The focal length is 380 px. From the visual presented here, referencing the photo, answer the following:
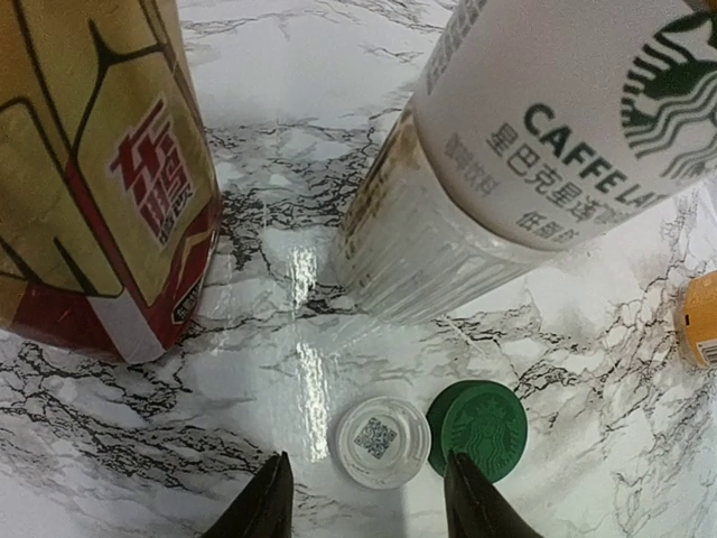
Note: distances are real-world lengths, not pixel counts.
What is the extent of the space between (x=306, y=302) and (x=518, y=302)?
9.1 cm

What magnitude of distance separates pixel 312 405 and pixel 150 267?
7.2 cm

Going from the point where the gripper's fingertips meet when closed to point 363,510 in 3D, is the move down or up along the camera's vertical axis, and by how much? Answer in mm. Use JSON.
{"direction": "down", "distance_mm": 28}

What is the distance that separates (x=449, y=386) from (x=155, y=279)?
10.6 cm

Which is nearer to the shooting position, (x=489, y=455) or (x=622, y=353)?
(x=489, y=455)

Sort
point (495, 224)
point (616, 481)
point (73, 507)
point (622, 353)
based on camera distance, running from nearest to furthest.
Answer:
point (495, 224) < point (73, 507) < point (616, 481) < point (622, 353)

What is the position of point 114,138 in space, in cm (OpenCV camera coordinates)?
(-3.4, -1.9, 4.1)

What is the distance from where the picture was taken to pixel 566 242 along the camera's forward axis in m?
0.060

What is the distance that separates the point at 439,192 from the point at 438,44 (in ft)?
0.090

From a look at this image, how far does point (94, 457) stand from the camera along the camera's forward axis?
94 mm

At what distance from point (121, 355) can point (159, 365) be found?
0.101 feet

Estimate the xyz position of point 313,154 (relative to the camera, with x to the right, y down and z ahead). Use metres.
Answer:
(-0.022, -0.051, 0.151)

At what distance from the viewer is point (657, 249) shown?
20.4 cm

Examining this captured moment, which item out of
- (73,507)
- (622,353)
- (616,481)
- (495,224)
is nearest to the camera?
(495,224)

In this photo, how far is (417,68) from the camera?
186 millimetres

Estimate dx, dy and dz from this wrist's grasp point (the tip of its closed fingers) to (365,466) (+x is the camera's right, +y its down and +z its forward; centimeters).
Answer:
(-0.1, 1.2, 2.6)

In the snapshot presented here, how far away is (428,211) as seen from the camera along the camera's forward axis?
0.235 feet

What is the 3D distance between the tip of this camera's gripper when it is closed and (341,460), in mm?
28

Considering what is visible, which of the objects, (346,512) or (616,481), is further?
(616,481)

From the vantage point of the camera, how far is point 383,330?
136 mm

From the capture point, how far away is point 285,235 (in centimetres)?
13.7

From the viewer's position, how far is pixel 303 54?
167 millimetres

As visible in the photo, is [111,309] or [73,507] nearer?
[111,309]

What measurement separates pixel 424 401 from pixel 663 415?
0.531 ft

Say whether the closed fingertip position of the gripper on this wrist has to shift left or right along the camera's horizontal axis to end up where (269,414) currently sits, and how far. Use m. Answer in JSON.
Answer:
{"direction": "left", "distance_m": 0.033}

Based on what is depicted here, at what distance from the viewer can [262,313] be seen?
0.413 ft

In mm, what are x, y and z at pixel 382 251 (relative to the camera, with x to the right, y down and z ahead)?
(4, -6, 96)
